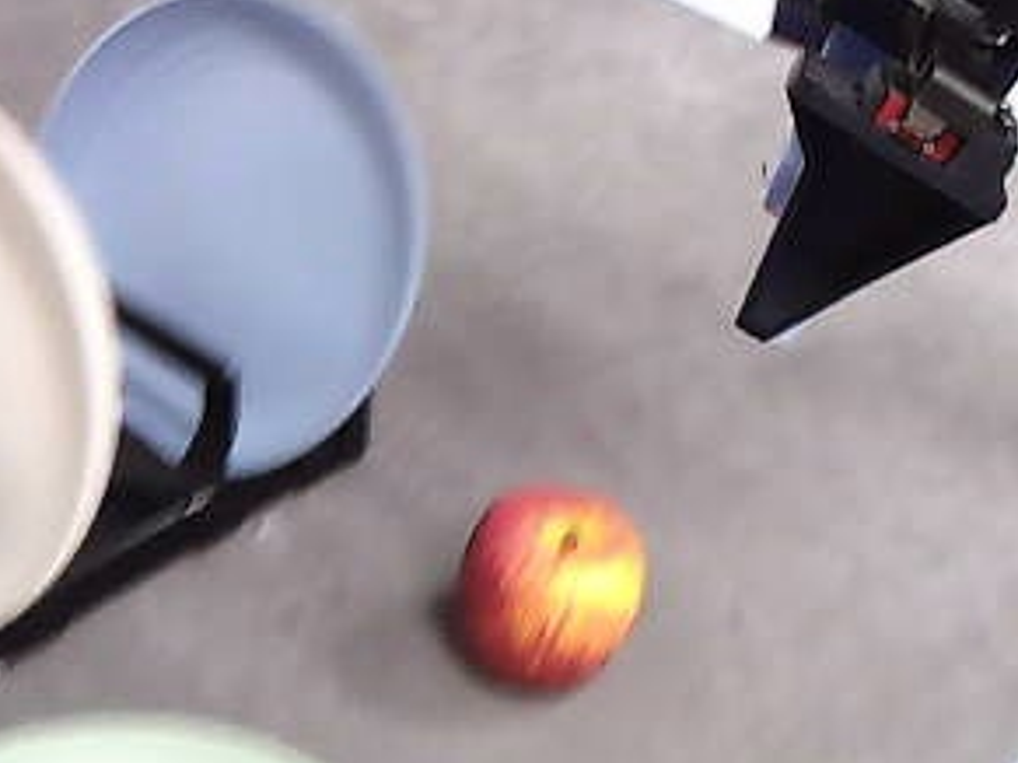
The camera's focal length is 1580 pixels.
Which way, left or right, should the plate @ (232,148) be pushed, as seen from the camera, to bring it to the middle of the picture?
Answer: right
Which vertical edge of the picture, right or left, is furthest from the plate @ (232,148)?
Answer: right
